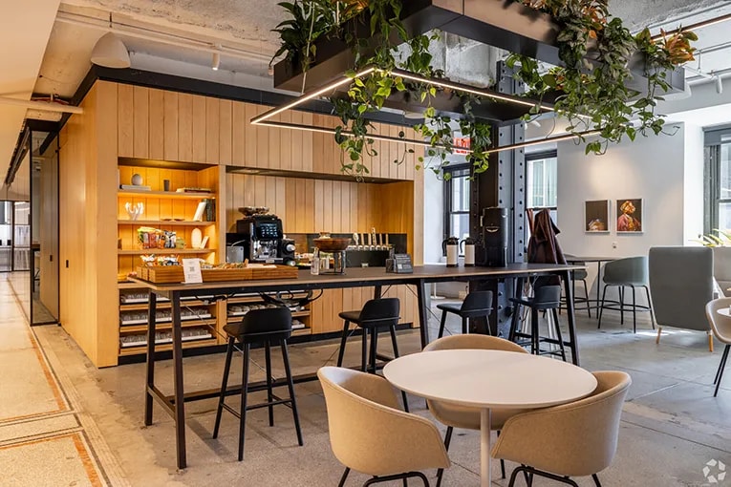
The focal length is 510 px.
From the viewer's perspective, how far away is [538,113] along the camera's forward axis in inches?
162

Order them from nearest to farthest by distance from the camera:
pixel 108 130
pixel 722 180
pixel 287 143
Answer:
pixel 108 130 < pixel 287 143 < pixel 722 180

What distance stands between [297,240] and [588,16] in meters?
5.12

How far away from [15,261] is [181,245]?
57.6ft

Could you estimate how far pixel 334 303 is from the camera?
691 centimetres

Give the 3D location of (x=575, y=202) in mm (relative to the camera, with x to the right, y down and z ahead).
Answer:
(3932, -760, 9625)

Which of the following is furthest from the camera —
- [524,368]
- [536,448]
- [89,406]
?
[89,406]

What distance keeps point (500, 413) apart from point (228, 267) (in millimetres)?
1961

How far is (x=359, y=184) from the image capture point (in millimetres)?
7918

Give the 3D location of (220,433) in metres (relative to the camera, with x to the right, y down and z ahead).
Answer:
(-1.01, 1.32, 3.59)

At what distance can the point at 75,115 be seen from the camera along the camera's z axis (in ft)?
20.8

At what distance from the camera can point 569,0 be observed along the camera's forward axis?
282 cm

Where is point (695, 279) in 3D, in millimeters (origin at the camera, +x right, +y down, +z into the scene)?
(4024, 437, 6281)

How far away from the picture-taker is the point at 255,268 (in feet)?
11.3

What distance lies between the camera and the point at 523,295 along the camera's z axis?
6312mm

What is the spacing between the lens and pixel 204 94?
231 inches

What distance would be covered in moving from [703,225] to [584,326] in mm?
2714

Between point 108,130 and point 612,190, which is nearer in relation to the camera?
point 108,130

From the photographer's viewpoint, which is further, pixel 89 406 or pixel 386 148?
pixel 386 148

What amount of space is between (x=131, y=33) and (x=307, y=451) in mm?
3849

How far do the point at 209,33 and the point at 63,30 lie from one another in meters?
1.78

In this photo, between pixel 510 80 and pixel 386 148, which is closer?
pixel 510 80

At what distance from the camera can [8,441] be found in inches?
136
